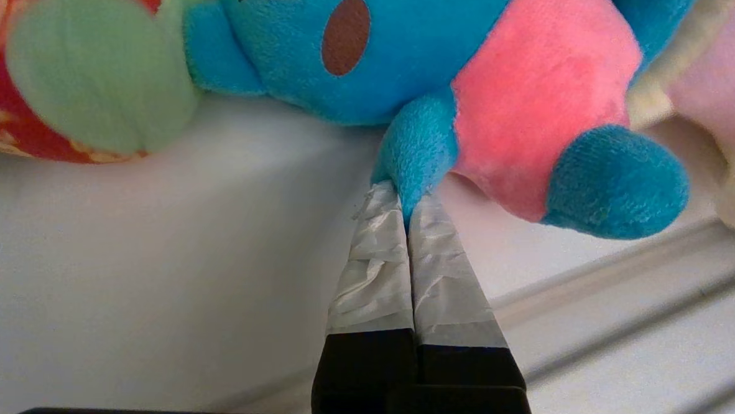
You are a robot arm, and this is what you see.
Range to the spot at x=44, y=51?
11.8 centimeters.
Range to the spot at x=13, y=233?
15.1 centimeters.
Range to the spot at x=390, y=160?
14.1 centimeters.
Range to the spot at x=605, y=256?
20.7 centimeters.
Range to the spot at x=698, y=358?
20.0 centimeters.
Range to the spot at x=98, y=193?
16.3 centimeters.
